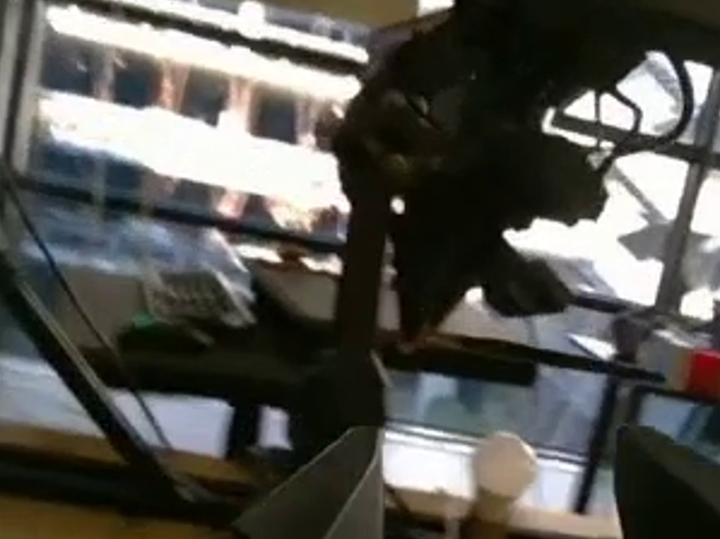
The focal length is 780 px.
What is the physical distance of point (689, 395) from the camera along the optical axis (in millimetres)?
2338

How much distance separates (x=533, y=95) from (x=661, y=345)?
215.4 cm

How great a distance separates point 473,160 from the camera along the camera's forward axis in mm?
457

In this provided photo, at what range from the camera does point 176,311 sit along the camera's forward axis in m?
1.22

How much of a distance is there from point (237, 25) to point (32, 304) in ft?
10.51

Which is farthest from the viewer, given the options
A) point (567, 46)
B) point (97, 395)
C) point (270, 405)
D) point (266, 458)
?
point (270, 405)

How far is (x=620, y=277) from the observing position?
367.8cm

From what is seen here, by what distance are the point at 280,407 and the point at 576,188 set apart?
75.1 cm

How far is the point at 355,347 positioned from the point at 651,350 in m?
2.00

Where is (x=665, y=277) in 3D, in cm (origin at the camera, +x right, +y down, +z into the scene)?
(149.0, 4.0, 367.6)

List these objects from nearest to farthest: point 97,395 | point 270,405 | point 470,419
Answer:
point 97,395
point 270,405
point 470,419

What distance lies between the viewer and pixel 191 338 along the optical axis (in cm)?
110.1

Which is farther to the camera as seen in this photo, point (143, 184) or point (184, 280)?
point (143, 184)

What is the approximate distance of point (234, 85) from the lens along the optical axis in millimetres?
3731

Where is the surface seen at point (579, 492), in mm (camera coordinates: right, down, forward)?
(817, 830, 2797)

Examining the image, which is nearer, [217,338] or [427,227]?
[427,227]

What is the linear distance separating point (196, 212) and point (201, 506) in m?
3.12

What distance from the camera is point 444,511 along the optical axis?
0.83 metres

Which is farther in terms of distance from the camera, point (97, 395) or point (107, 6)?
point (107, 6)

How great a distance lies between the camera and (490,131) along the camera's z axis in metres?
0.47

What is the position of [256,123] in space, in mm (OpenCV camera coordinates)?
(-468, -670, 3744)

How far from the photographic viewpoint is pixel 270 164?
12.327 feet

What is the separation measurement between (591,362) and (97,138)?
245.2 centimetres
